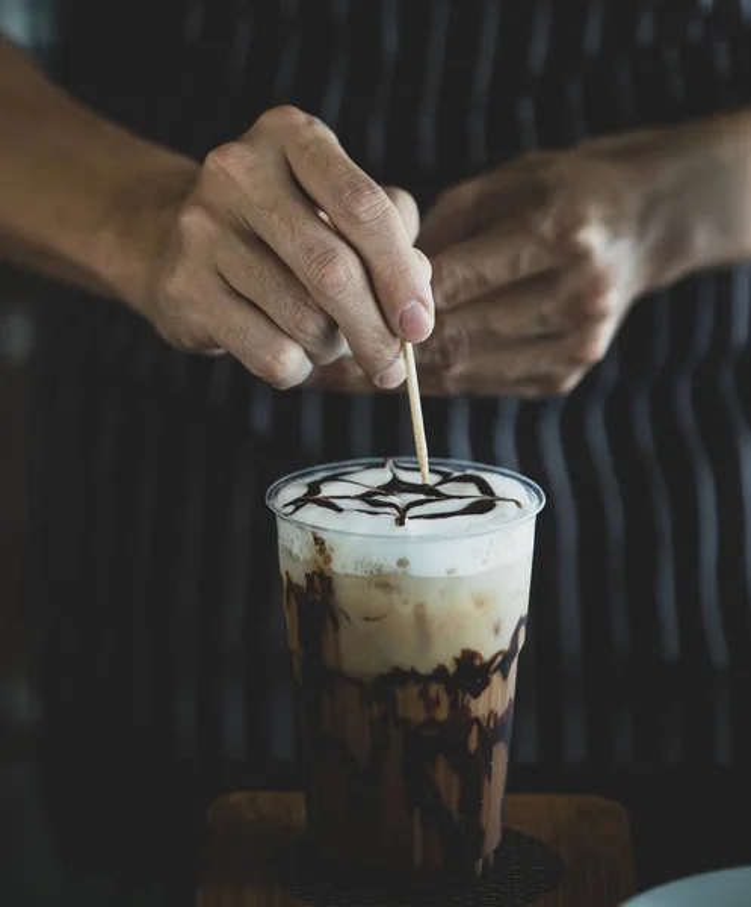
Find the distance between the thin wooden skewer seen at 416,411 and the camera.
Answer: 66 cm
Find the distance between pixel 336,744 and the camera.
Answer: 67 cm
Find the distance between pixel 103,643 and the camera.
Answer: 90 cm
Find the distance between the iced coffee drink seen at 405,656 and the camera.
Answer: 65 cm
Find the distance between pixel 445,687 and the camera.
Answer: 65 cm
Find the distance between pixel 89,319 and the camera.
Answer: 90 cm
